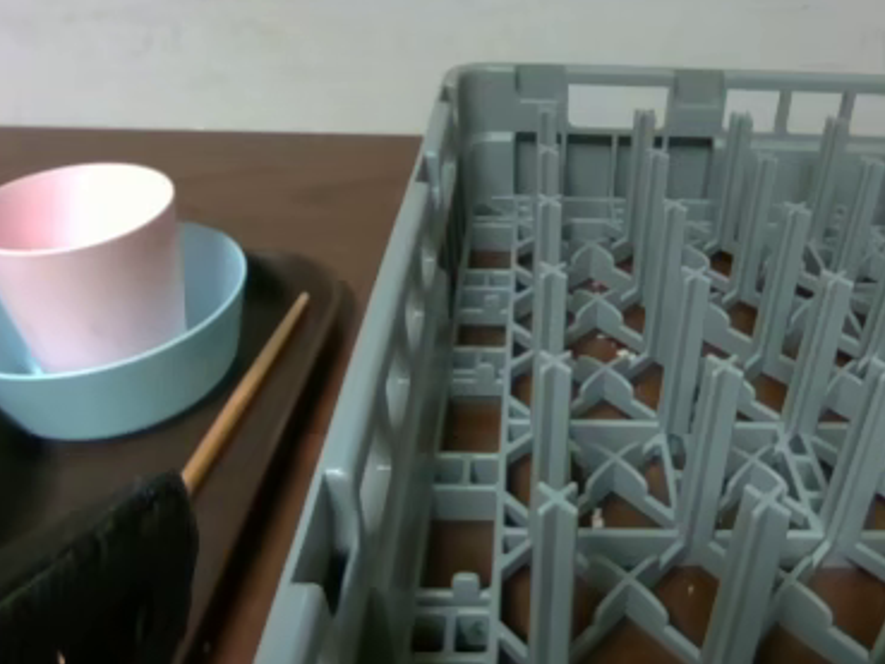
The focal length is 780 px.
Question: would 30 cm of forward travel leave the gripper short of the large dark brown serving tray at x=22, y=478
Yes or no?
Answer: no

Question: From the jaws, how far left or right is the large dark brown serving tray at x=22, y=478 (cm)?
Answer: 20.7 cm to the left

Question: Is the wooden stick at x=241, y=399 beyond where the jaws end up after a 9 cm advance along their pointing direction? Yes or no?
Answer: yes

Question: Relative to the hand, does the wooden stick at x=241, y=399 fall on the left or right?
Answer: left

